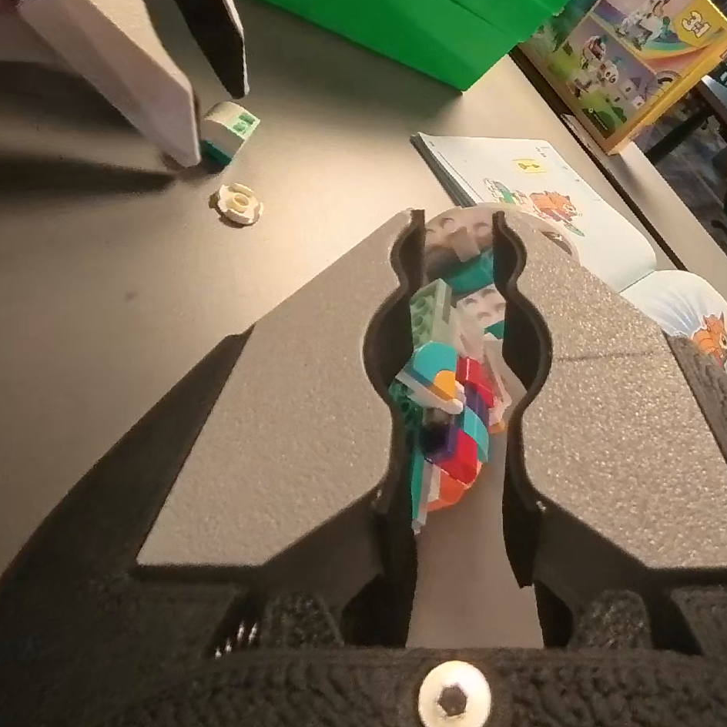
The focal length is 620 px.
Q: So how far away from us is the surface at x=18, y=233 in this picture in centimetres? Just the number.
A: 16.4
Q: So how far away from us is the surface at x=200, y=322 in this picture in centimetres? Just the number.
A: 18.0
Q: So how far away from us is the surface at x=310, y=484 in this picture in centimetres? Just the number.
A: 7.8
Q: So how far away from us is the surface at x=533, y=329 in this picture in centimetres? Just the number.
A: 9.6
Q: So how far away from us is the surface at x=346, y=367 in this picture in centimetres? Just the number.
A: 9.2
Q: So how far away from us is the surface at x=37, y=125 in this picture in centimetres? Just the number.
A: 18.3
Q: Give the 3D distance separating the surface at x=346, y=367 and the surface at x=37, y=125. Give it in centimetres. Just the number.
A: 14.4
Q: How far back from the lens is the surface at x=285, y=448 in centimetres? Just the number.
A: 8.2
